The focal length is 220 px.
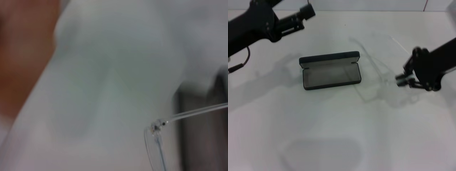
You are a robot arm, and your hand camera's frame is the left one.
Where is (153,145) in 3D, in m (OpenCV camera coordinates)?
(0.060, 0.097, 0.351)

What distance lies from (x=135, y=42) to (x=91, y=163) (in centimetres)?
27.0

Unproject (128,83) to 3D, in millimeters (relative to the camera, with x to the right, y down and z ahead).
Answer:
(22, -4, 408)

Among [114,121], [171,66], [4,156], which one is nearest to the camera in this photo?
[4,156]

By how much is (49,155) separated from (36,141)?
0.028 metres

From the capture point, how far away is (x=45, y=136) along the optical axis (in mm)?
319

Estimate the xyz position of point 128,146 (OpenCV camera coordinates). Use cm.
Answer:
(1.9, 9.7, 34.4)

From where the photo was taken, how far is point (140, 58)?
0.450m

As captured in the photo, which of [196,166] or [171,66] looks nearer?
[196,166]

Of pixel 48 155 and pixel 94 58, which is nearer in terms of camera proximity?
pixel 48 155

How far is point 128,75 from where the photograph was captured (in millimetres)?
419

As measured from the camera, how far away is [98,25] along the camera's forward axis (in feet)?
1.514

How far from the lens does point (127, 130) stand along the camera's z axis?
359 millimetres

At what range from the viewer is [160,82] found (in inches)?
16.99

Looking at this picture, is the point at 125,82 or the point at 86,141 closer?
the point at 86,141

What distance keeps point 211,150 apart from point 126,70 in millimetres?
202

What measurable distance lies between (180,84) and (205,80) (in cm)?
6.6

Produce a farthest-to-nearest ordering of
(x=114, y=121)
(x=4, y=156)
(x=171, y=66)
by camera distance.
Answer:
(x=171, y=66) > (x=114, y=121) > (x=4, y=156)

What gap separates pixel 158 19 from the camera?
1.741 feet

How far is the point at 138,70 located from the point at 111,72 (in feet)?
0.193

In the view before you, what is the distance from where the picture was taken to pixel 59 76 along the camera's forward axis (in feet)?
1.233

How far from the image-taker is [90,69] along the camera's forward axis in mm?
401

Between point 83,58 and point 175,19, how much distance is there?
0.278 meters
